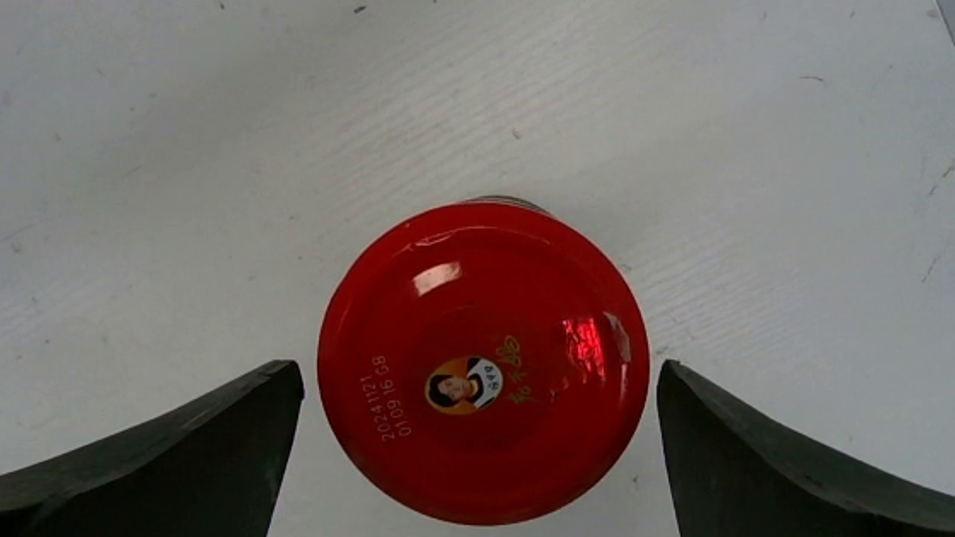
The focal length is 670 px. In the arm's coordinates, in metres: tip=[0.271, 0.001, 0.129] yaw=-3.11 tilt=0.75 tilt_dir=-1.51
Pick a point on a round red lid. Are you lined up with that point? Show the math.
Round red lid: at (483, 362)
Where the gripper would land if lowered straight down: (476, 381)
Error right in the picture: about 0.002 m
Error up in the picture: about 0.009 m
Picture right, in the arm's axes = (cos(yaw), sin(yaw)) = (cos(-3.11), sin(-3.11)) = (-1.000, -0.032)
Picture up, in the arm's axes = (-sin(yaw), cos(yaw)) = (0.032, -1.000)
Move = error right * picture right + error up * picture up = 0.002 * (-1.000, -0.032) + 0.009 * (0.032, -1.000) = (-0.002, -0.009) m
Goal = tip + move = (0.271, 0.001) + (-0.002, -0.009) = (0.269, -0.008) m
Length of the move = sqrt((-0.002)^2 + (-0.009)^2) = 0.009 m
Lined up (within 0.02 m)? 0.009 < 0.02, so yes
